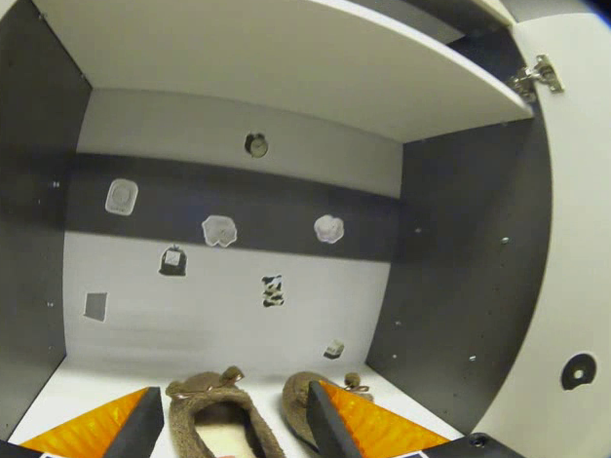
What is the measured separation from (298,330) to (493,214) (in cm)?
33.9

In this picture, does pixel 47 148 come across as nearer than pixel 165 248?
Yes

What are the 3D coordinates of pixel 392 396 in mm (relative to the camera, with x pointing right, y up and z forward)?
(154, -289, 416)

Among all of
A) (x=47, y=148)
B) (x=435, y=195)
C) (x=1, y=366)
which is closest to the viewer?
(x=1, y=366)

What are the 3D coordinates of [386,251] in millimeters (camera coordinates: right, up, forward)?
(131, -39, 488)

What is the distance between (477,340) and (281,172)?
0.36m

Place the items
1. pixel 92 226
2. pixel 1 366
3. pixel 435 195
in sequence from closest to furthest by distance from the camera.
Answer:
pixel 1 366 → pixel 92 226 → pixel 435 195

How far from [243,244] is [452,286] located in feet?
1.00

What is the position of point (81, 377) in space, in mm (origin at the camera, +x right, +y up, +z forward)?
(-280, -222, 283)

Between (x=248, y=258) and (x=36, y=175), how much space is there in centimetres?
28.5

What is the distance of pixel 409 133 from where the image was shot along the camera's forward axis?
44.3cm

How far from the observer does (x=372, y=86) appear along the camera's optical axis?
320mm

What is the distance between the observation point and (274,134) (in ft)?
1.32

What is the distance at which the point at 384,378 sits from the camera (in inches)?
18.73

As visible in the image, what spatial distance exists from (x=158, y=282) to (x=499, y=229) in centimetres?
45.0

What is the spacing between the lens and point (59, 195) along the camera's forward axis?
0.28 m

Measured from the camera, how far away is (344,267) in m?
0.47

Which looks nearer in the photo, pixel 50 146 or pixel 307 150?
pixel 50 146

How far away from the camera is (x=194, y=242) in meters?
0.38

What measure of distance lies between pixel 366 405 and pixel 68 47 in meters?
0.41

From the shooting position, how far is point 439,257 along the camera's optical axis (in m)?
0.44

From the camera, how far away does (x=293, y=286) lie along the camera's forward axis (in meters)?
0.44

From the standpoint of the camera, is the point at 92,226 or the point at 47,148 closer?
the point at 47,148
